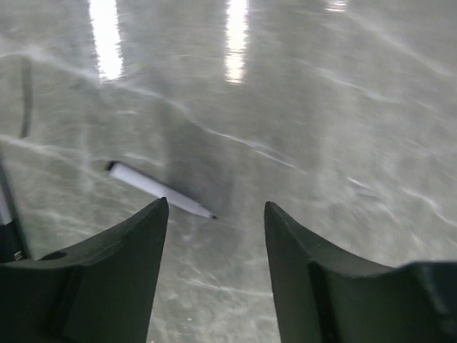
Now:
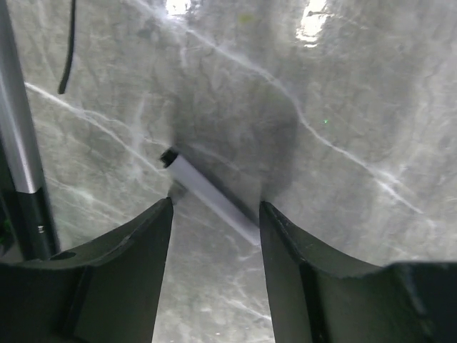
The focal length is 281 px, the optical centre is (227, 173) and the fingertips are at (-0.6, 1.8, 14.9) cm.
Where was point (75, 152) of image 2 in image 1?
[39, 180]
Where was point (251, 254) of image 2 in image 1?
[192, 232]
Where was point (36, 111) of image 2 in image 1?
[4, 155]
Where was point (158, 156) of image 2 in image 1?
[102, 169]
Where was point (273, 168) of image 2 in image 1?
[185, 158]
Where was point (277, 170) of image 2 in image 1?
[188, 159]
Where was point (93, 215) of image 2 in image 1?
[61, 231]
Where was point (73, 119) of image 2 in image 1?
[34, 155]
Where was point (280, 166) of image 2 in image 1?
[190, 156]
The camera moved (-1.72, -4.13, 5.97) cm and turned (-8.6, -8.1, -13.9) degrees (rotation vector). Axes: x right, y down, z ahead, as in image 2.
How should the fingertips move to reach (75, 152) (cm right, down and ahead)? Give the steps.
Same point in image 1: (39, 180)
Lens distortion: small
With the camera's turn undone = (39, 180) rotated by (8.6, 8.1, 13.9) degrees = (97, 101)
Shift in y = 101 - 152 = -51 px
Pixels from centre = 101 - 173 = -72 px
Depth = (focal length * move down - pixels from centre * move ahead) / shift = (281 * (-4.13) - (-72) * 5.97) / (-51) = (-1160.53 - (-429.84)) / (-51) = -730.69 / (-51) = 14.3 cm
Right of the camera = (x - centre x) * depth / focal length = (75 - 227) * 14.3 / 281 = -7.7 cm
Down from the camera = (y - centre y) * depth / focal length = (152 - 173) * 14.3 / 281 = -1.1 cm
Offset = (right, down, depth) - fingertips = (-7.7, -1.1, 14.3) - (-0.6, 1.8, 14.9) = (-7.1, -2.9, -0.6) cm
Between the fingers? no
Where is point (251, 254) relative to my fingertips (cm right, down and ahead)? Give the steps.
Same point in image 1: (192, 232)
Lens distortion: small
With the camera's turn undone = (192, 232) rotated by (8.6, 8.1, 13.9) degrees = (224, 184)
Shift in y = 184 - 254 = -70 px
Pixels from centre = 184 - 173 = 11 px
Depth = (focal length * move down - pixels from centre * move ahead) / shift = (281 * (-4.13) - 11 * 5.97) / (-70) = (-1160.53 - 65.67) / (-70) = -1226.2 / (-70) = 17.5 cm
Right of the camera = (x - centre x) * depth / focal length = (251 - 227) * 17.5 / 281 = 1.5 cm
Down from the camera = (y - centre y) * depth / focal length = (254 - 173) * 17.5 / 281 = 5.0 cm
Offset = (right, down, depth) - fingertips = (1.5, 5.0, 17.5) - (-0.6, 1.8, 14.9) = (2.1, 3.2, 2.6) cm
Between the fingers? no
